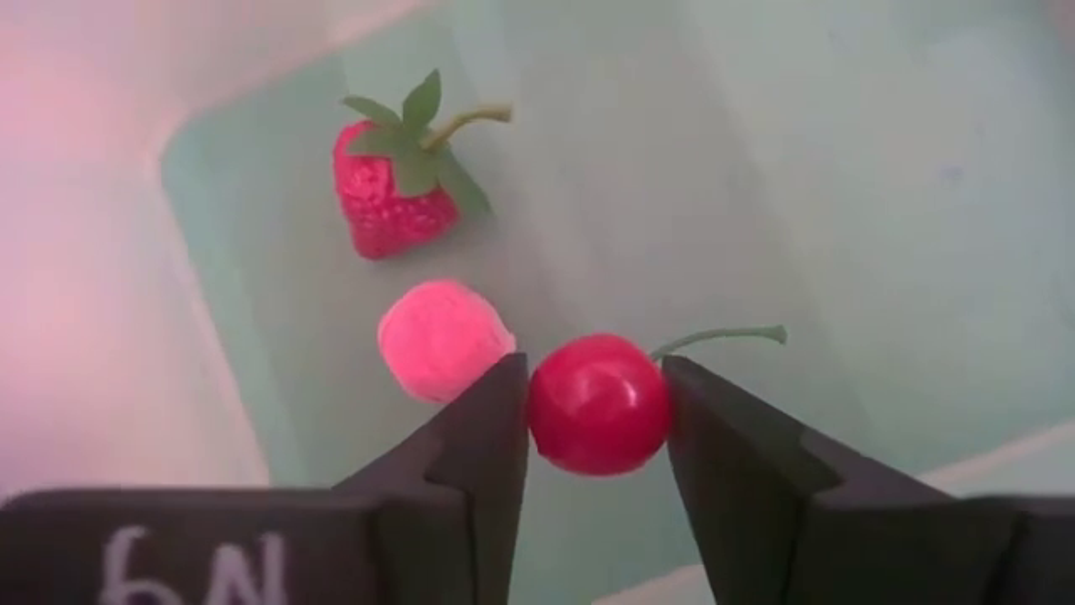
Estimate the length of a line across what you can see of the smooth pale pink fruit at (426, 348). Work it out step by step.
Real size: about 2.7 cm
Endpoints: (393, 375), (487, 301)
Size in the image = sqrt((487 - 393)^2 + (375 - 301)^2) = 120 px
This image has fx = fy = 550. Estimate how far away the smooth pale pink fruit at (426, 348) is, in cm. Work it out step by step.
Distance from the camera = focal length * real size / size in the image = 550 * 2.7 / 120 = 12.4 cm
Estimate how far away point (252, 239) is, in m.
0.155
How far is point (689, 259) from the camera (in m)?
0.146
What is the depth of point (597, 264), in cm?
14.7
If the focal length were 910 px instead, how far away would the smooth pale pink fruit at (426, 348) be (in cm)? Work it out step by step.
Distance from the camera = focal length * real size / size in the image = 910 * 2.7 / 120 = 20.5 cm
